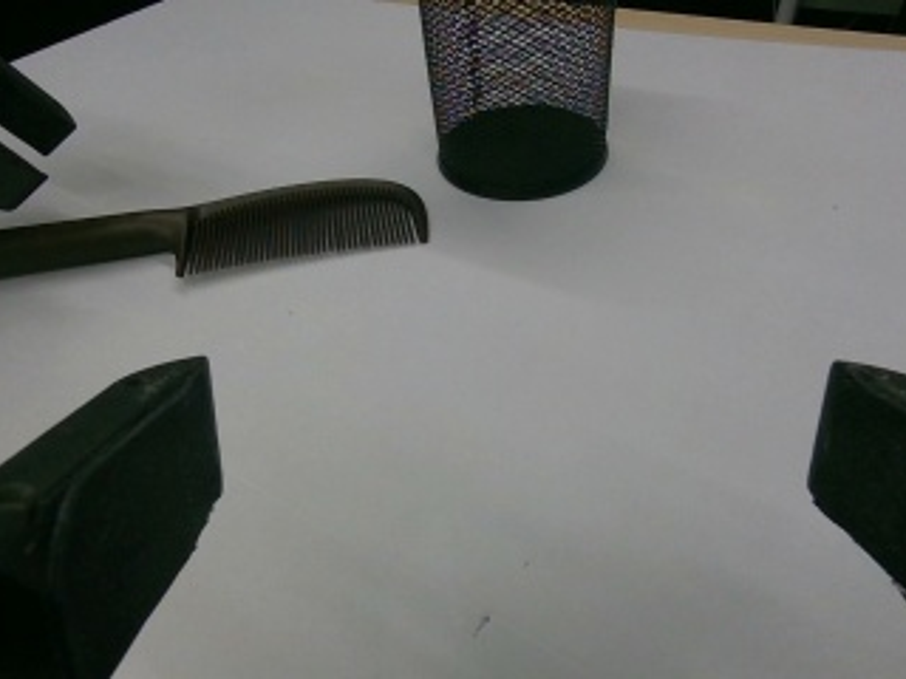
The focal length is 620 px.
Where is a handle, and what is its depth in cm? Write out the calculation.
Position in the image: (7, 253)
Endpoints: (46, 223), (52, 271)
Size in the image = sqrt((52 - 46)^2 + (271 - 223)^2) = 48 px
True size: about 2.1 cm
Distance from the camera = focal length * true size / size in the image = 620 * 2.1 / 48 = 27.1 cm
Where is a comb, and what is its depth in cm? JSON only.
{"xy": [324, 219], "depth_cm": 27.2}
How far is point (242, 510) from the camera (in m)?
0.180
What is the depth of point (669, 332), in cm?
21.3
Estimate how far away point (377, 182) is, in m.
0.286
